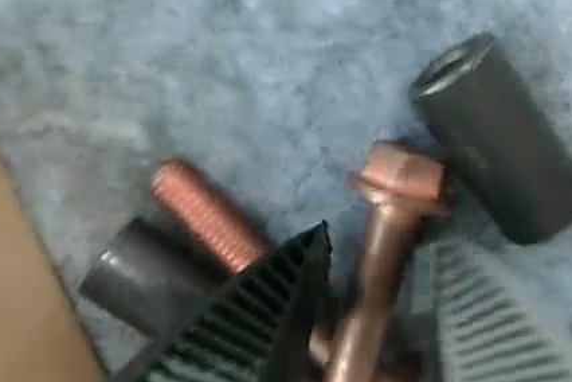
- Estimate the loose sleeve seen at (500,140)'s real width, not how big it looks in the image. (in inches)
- 0.7 in
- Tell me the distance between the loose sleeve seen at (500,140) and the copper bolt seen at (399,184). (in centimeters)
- 1.8 cm
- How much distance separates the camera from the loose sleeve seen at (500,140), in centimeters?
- 9.8 cm
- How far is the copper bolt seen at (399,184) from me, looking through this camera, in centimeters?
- 10.3 cm
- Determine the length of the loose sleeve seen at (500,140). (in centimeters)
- 3.6 cm
